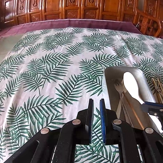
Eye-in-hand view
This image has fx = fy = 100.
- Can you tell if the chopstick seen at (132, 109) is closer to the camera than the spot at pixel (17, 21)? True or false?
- True
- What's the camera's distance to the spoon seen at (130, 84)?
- 19.5 cm
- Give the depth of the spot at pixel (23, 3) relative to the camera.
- 90.8 cm
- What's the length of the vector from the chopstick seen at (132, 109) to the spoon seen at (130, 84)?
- 9.7 cm
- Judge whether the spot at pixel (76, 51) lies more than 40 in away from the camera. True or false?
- False
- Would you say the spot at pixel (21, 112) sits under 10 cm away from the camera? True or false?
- False
